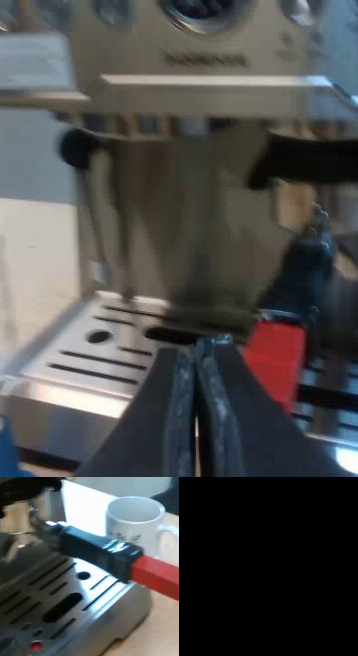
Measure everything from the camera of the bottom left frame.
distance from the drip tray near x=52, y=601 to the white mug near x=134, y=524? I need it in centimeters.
14.8 cm.
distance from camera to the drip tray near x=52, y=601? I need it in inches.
16.0 in.
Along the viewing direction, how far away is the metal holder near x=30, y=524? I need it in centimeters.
32.7 cm.
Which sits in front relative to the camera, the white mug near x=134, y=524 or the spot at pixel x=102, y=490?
The white mug near x=134, y=524.
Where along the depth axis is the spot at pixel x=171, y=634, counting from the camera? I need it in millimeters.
434 mm.
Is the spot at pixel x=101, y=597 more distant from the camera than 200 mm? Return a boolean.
True
